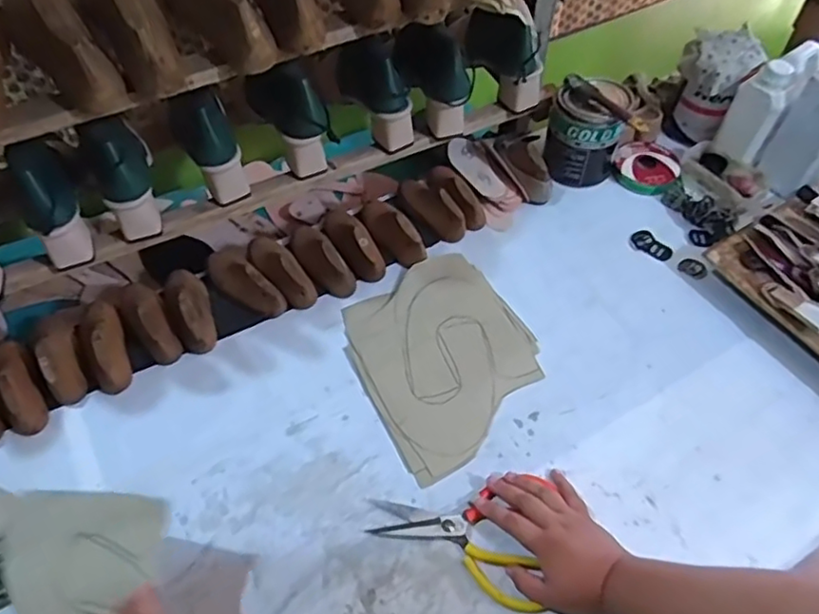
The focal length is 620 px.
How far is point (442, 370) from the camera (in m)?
0.776
